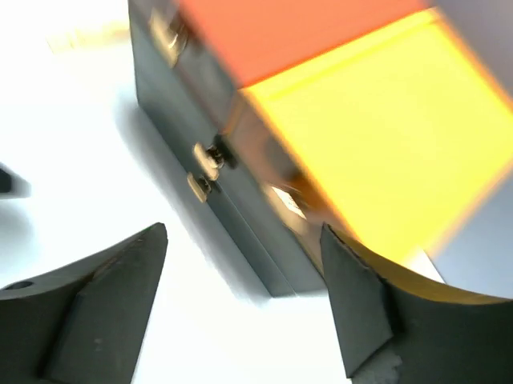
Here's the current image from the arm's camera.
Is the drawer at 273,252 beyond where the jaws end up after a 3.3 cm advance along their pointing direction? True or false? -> True.
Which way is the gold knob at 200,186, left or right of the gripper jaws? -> Left.
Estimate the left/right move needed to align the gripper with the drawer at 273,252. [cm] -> Right 2.3 cm.
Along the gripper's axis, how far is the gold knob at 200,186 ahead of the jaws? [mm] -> Roughly 166 mm.
